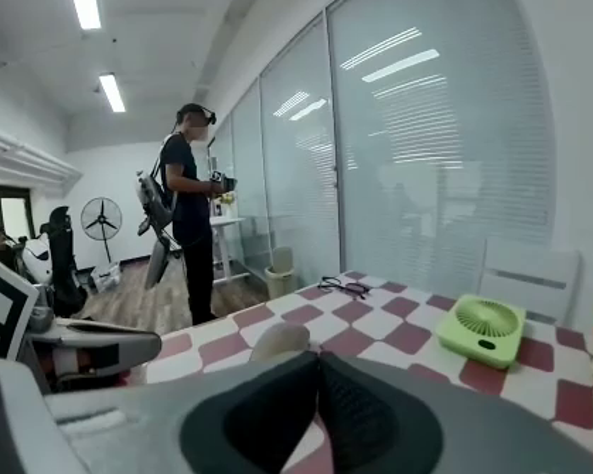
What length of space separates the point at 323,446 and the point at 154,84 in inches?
187.86

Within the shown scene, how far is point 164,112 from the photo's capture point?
364.0 cm

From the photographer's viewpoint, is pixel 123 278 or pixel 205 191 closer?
pixel 205 191

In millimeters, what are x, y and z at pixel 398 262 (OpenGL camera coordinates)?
(521, -129, -1012)

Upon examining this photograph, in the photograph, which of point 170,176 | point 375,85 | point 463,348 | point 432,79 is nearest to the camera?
point 463,348

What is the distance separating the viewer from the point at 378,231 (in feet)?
3.59

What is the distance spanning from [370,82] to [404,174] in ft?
1.79

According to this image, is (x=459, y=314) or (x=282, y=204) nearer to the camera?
(x=459, y=314)

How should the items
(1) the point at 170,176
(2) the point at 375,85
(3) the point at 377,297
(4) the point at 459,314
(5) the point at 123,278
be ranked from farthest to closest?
(5) the point at 123,278, (1) the point at 170,176, (2) the point at 375,85, (3) the point at 377,297, (4) the point at 459,314

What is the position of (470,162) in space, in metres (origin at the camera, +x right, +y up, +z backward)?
(0.660, 0.302, -0.647)

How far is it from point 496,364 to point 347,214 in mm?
1132

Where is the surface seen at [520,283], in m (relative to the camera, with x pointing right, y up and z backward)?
(0.753, -0.151, -0.489)

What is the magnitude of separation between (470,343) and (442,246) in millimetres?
692

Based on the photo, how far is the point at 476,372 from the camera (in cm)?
20.0

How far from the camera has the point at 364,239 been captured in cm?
118.9

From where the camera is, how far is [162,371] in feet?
0.93

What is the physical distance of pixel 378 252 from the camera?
1113 millimetres

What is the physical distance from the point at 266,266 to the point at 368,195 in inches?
65.08

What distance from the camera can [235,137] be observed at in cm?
277.5

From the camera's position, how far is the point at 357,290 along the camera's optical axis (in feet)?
1.66

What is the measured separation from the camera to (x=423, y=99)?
29.66 inches

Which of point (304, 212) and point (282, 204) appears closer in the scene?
point (304, 212)

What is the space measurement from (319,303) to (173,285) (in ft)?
9.47
